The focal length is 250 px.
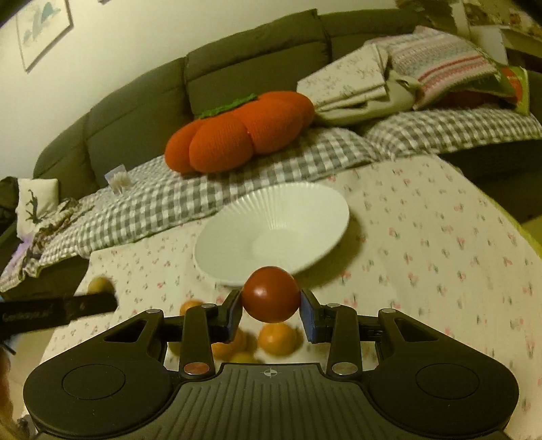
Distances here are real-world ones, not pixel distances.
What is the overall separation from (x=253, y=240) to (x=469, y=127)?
532 millimetres

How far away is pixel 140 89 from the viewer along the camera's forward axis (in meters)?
0.875

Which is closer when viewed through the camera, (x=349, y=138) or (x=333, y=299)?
(x=333, y=299)

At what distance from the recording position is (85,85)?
2.999ft

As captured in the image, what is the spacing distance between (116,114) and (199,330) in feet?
3.999

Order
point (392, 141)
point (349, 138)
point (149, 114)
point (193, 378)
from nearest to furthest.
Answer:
point (193, 378) → point (392, 141) → point (349, 138) → point (149, 114)

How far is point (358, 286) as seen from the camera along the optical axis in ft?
0.830

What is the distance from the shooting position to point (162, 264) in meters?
0.408

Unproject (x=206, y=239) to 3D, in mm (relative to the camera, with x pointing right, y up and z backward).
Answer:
(-94, -8, -358)

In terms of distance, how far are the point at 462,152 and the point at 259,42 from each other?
80.1cm

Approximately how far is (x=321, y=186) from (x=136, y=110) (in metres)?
0.956

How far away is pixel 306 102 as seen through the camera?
50.2cm

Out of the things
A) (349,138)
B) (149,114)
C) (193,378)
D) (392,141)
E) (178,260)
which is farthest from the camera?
(149,114)

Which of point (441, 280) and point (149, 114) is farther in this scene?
point (149, 114)

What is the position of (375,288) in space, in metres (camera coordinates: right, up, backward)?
(0.108, -0.056, -0.243)

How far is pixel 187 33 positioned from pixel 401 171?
44.67 inches

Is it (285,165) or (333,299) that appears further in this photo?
(285,165)

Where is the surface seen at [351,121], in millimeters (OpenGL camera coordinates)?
(199, 284, -569)

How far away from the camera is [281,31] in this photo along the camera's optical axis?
0.739m

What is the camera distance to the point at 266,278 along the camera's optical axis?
135 mm

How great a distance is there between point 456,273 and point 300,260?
7.03 inches

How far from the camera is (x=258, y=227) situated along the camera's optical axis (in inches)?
15.14

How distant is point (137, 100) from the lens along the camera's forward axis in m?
0.878
